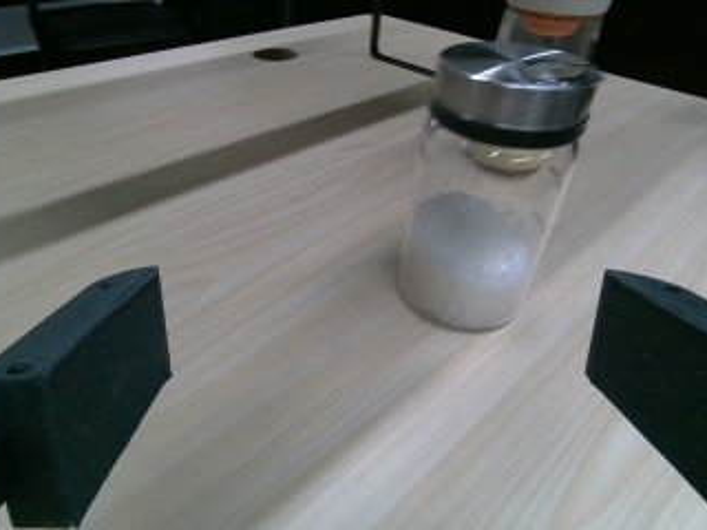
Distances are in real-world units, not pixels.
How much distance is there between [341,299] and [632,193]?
26.5 cm

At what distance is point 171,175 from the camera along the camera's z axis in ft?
1.184

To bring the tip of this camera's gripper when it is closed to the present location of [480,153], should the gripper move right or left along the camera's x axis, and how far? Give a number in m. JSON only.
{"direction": "right", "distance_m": 0.049}

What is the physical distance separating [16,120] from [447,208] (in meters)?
0.416

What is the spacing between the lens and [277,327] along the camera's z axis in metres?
0.247

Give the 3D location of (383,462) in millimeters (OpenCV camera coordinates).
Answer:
(12, 80, 195)

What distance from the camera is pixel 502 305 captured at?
24.9 centimetres

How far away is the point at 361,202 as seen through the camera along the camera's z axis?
347 mm

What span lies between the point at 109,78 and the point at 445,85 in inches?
18.11

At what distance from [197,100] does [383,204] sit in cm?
25.7

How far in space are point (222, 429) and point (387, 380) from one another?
0.078 m

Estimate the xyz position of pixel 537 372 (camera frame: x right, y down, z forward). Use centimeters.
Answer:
(9.0, 5.2, 23.7)

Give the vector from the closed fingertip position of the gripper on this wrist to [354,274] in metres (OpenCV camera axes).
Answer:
(-0.004, -0.002, 0.171)

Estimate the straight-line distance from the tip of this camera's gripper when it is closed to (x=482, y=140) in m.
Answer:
0.118

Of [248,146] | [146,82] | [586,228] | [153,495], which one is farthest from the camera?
[146,82]

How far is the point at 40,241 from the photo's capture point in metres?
0.290

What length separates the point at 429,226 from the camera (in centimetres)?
23.7

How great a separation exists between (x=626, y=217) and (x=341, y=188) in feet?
0.682

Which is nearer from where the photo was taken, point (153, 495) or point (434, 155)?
point (153, 495)

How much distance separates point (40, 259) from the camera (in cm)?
27.6

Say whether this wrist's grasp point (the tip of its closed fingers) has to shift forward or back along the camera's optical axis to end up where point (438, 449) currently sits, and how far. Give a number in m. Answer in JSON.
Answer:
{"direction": "forward", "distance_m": 0.088}

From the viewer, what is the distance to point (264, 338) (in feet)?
0.792

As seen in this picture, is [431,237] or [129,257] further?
[129,257]

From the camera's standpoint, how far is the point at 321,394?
21.9cm

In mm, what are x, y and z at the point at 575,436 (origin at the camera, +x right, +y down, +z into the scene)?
(96, 74, 211)

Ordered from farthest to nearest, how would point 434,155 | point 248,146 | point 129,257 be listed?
point 248,146 > point 129,257 > point 434,155

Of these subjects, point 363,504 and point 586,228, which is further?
point 586,228
